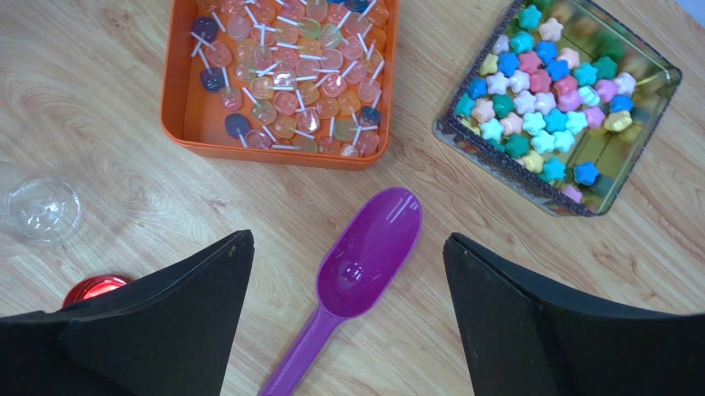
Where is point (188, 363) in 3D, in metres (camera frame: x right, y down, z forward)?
(-0.041, 0.043, 0.091)

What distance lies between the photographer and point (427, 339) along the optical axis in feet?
1.140

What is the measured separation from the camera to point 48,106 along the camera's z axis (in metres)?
0.321

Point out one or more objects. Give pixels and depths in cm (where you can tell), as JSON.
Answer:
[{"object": "red lid", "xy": [91, 289]}, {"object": "table", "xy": [91, 75], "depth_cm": 32.6}, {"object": "clear cup", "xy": [41, 210]}, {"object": "candies", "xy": [289, 75], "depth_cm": 33.5}, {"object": "purple scoop", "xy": [343, 285], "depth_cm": 32.2}, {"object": "metal tin", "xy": [504, 170], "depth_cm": 33.2}]

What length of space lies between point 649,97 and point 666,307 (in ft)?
0.731

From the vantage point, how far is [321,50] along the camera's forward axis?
34.4cm

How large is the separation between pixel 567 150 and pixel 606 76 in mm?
91

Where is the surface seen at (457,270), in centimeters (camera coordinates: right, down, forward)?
(4.0, 2.7, 12.9)

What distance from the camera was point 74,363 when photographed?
5.5 centimetres

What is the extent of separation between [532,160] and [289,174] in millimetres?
238

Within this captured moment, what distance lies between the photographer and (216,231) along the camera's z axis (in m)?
0.331

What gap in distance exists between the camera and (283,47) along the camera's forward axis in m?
0.339

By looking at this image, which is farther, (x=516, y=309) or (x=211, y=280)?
(x=211, y=280)

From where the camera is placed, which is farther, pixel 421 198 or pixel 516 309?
pixel 421 198

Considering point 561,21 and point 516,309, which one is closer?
point 516,309

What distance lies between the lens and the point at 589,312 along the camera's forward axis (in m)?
0.064

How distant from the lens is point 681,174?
0.387 m

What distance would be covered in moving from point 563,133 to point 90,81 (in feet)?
1.506
